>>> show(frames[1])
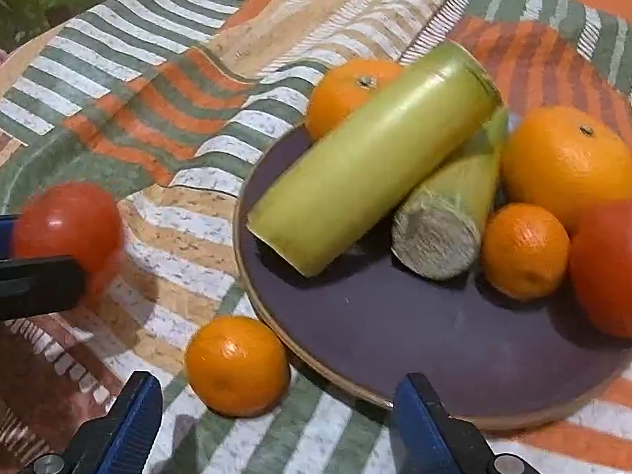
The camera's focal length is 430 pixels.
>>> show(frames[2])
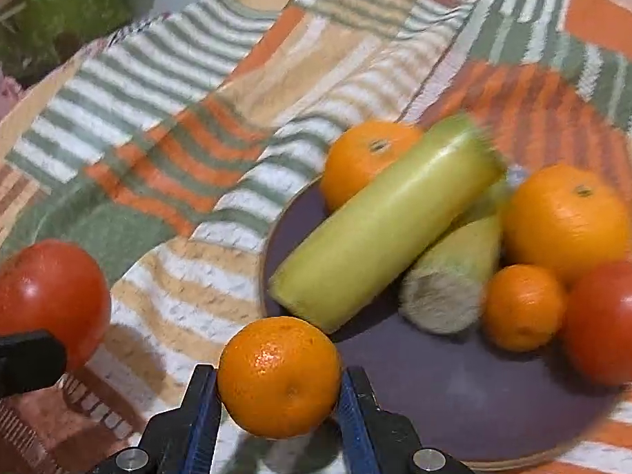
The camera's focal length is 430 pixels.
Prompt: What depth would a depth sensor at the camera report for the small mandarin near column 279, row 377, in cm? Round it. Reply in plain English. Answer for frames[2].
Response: The small mandarin near column 279, row 377 sits about 10 centimeters away.

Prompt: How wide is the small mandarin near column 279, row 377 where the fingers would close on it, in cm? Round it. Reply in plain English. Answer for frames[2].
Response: Just about 3 centimeters.

